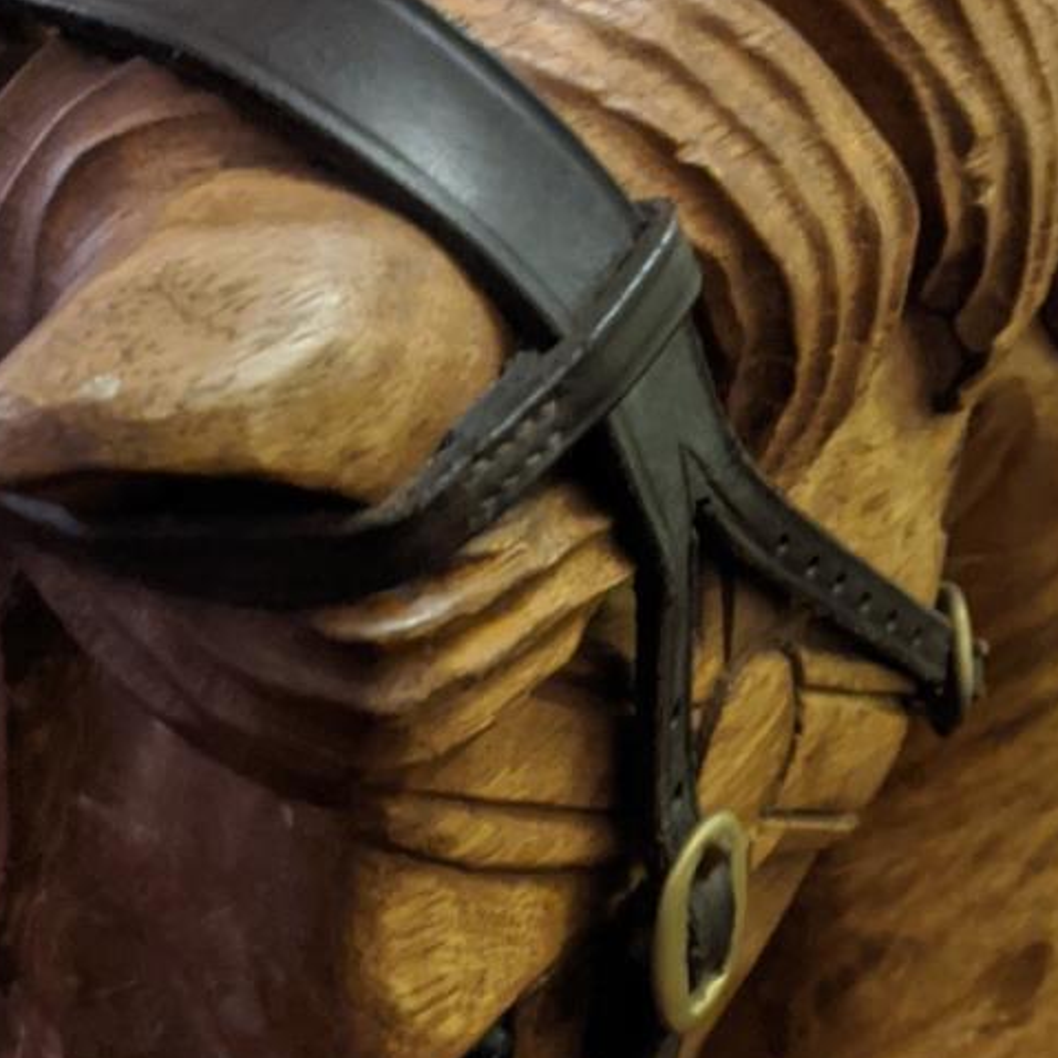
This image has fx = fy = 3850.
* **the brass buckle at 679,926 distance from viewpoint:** 59 cm
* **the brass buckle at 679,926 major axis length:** 3 cm
